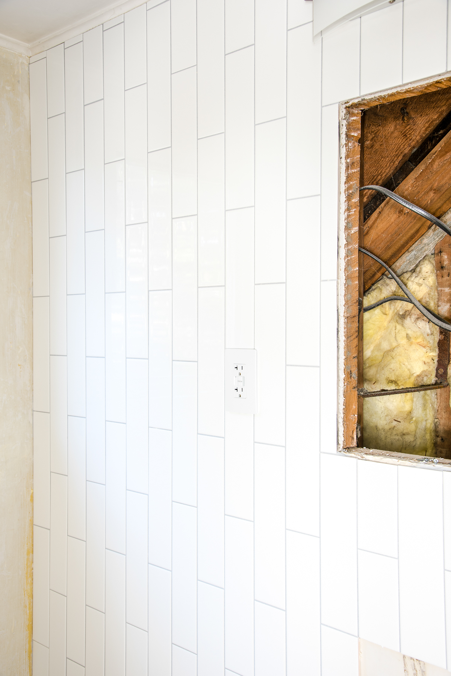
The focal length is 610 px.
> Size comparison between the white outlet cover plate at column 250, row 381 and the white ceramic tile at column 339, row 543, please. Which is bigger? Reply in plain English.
For the white outlet cover plate at column 250, row 381 versus the white ceramic tile at column 339, row 543, the larger object is the white ceramic tile.
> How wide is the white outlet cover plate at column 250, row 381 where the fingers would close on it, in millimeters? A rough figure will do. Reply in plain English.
A grasp on the white outlet cover plate at column 250, row 381 requires a jaw opening of about 62 mm.
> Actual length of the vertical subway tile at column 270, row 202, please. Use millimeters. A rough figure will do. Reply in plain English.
Lengthwise, the vertical subway tile at column 270, row 202 comes in at around 299 mm.
